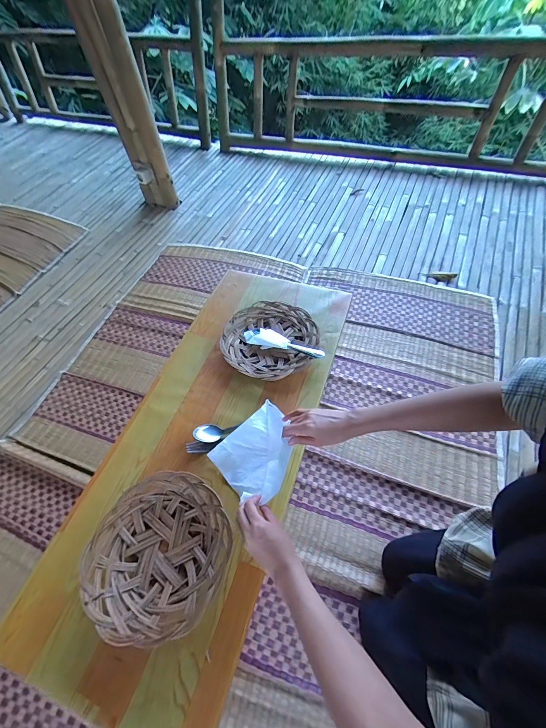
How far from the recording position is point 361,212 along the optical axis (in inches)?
59.63

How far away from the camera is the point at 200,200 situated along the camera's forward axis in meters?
1.712

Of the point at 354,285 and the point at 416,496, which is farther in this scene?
the point at 354,285

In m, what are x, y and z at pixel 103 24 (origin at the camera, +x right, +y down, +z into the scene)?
(-0.650, -1.300, 1.150)

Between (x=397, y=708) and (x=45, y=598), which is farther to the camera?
(x=45, y=598)

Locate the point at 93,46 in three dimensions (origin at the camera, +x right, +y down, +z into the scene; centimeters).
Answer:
(-73.5, -130.0, 122.8)

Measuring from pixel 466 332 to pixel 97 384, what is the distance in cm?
135.1

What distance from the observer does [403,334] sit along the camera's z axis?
1110 millimetres

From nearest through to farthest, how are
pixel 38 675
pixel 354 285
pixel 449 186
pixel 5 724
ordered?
pixel 38 675
pixel 5 724
pixel 354 285
pixel 449 186

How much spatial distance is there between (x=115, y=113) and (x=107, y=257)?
2.157 feet

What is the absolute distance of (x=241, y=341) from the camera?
759 mm

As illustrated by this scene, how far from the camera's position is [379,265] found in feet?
4.329

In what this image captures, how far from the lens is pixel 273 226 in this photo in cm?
150.2

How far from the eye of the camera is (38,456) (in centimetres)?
94.2

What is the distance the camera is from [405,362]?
41.11 inches

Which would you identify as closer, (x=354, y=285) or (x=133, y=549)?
(x=133, y=549)

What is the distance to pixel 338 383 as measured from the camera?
1.024 meters

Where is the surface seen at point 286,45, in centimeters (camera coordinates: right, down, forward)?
(6.9, -164.0, 154.6)

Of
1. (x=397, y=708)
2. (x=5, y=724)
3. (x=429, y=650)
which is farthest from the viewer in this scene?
(x=5, y=724)

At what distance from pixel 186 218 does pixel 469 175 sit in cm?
148.5

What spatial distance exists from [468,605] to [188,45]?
9.119ft

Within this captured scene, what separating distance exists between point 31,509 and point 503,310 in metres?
1.698

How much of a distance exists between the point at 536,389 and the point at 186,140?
2.513 metres
